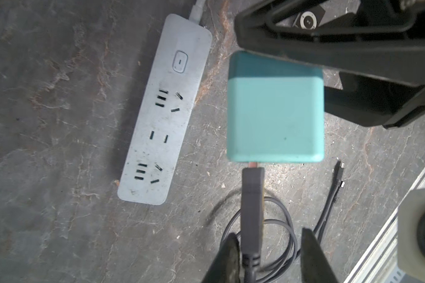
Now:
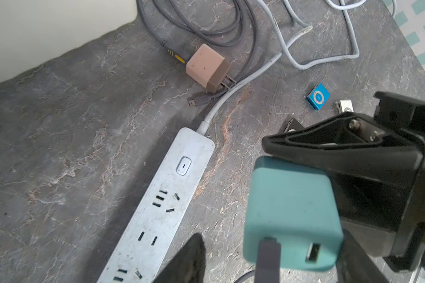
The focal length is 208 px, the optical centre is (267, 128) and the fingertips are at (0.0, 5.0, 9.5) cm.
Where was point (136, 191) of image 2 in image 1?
[138, 92]
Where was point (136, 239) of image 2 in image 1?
[148, 138]
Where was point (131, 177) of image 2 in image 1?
[129, 78]
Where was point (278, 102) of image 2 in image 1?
out of view
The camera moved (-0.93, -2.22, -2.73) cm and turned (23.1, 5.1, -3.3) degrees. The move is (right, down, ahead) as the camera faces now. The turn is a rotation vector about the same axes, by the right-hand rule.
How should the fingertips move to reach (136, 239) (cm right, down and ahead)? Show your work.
Match in image 1: (148, 138)
Lens distortion: small
With the camera's turn undone = (148, 138) rotated by (-23.1, -5.1, 3.3) degrees = (104, 223)
Shift in x = 104 - 136 = -32 px
Pixels from centre = 104 - 267 = -163 px
Depth = (focal length * move right - pixels from centre * move ahead) / shift = (208 * (-0.93) - (-163) * (-2.73)) / (-32) = (-193.44 - 444.99) / (-32) = -638.43 / (-32) = 20.0 cm
Right of the camera ≈ -12.7 cm
Down from the camera ≈ 10.1 cm
From the fingertips = (right, down, depth) - fingertips = (-12.7, 10.1, 20.0) - (0.0, 5.0, 9.5) = (-12.7, 5.1, 10.5) cm
Between the fingers? no
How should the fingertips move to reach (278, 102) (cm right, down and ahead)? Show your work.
Match in image 1: out of view, so can't triangulate
Depth by eye ≈ 32.9 cm
Right of the camera ≈ 1.6 cm
Down from the camera ≈ -3.9 cm
From the fingertips = (right, down, depth) - fingertips = (1.6, -3.9, 32.9) - (0.0, 5.0, 9.5) = (1.6, -8.9, 23.4) cm
Between the fingers? no
